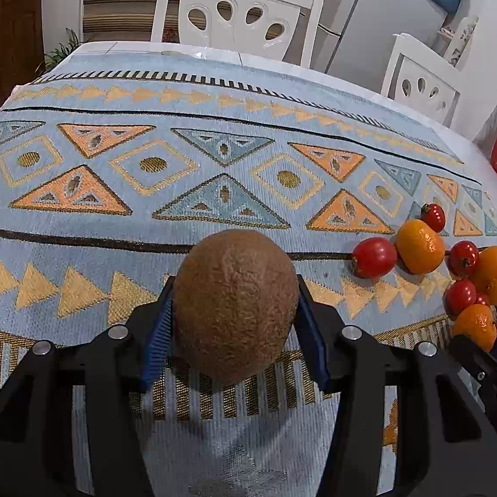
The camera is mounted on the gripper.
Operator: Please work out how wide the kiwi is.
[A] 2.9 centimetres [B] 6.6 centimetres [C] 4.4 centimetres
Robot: C
